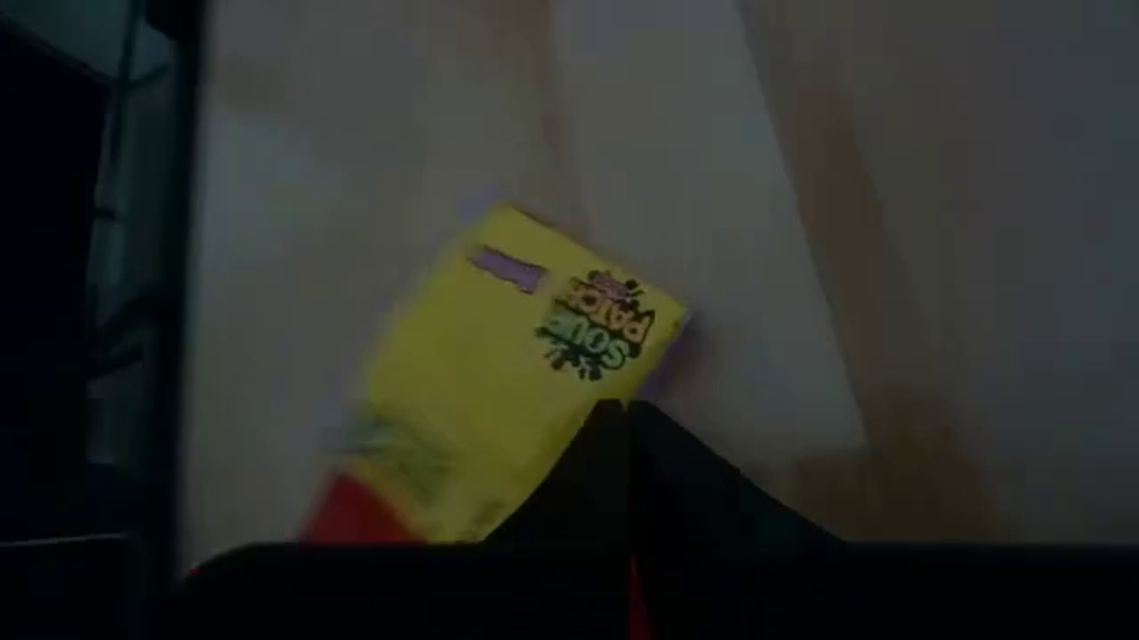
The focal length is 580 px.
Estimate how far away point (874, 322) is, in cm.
10.7
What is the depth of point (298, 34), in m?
0.21
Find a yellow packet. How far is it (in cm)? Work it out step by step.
Pixel: (531, 331)
Edge pixels: (386, 502), (597, 257)
Size in pixels = √((597 - 386)² + (502 - 257)²) = 323 px
Real size ≈ 7.3 cm
Depth = focal length × real size / size in pixels = 580 × 7.3 / 323 = 13.1 cm
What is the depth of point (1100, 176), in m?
0.10
